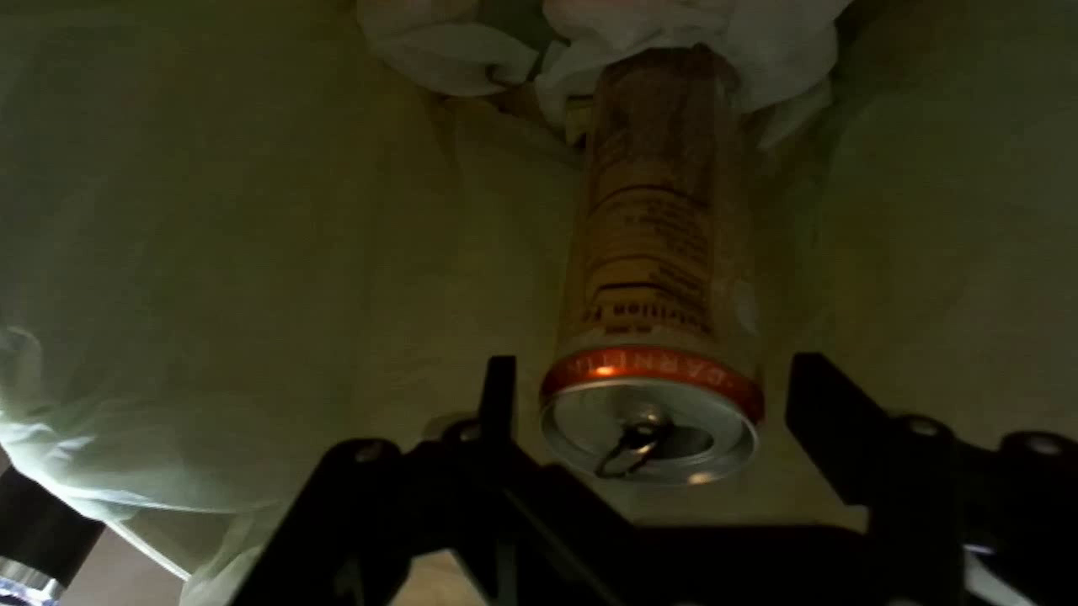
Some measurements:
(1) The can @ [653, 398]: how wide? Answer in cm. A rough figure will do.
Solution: roughly 5 cm
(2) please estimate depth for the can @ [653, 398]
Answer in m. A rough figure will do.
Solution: 0.14 m.
